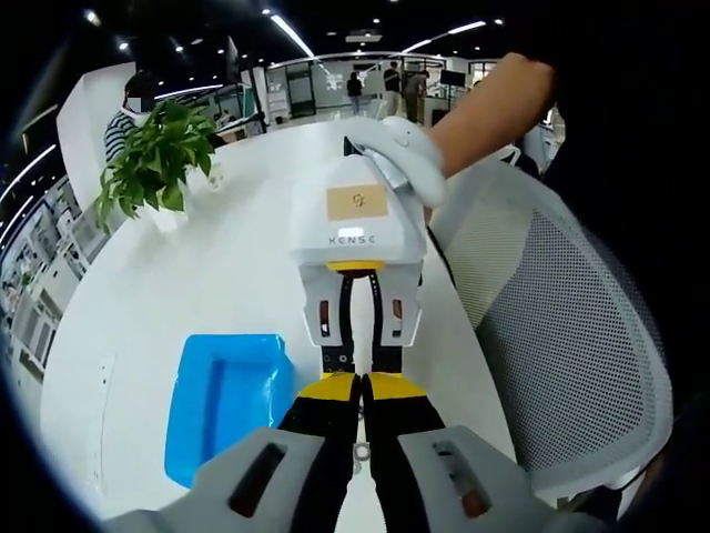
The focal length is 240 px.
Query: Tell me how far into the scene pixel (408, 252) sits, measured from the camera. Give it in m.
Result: around 0.103 m
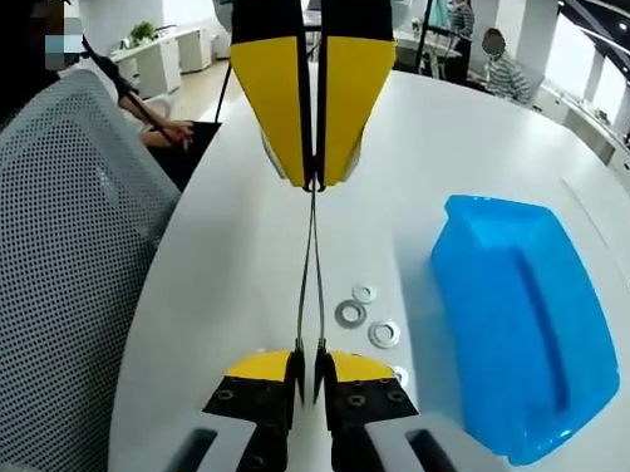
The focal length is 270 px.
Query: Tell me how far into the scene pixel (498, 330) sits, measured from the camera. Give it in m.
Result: around 0.147 m
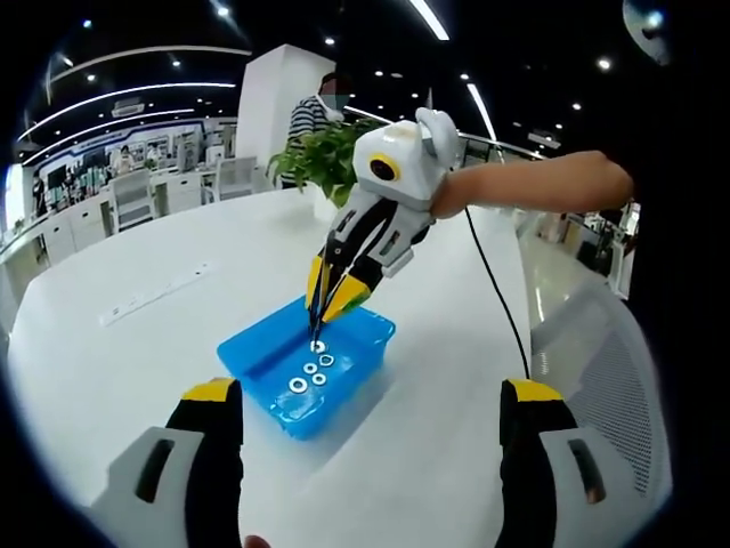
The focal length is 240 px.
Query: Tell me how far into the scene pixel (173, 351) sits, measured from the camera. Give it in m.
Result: around 0.230 m
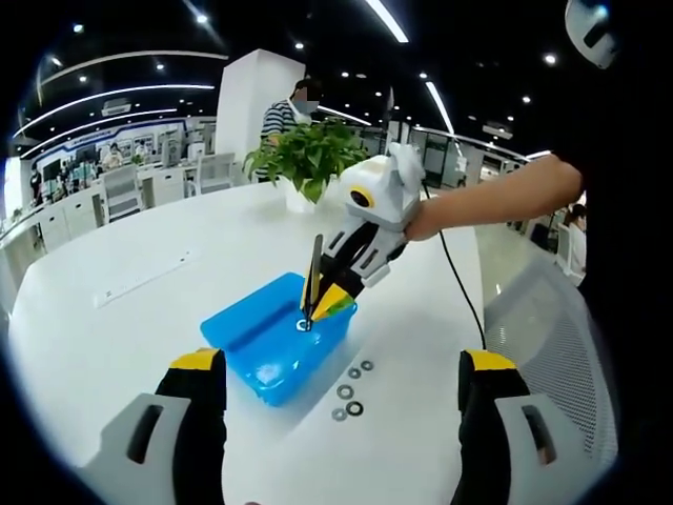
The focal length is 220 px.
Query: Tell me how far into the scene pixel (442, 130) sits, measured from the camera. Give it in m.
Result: around 4.899 m
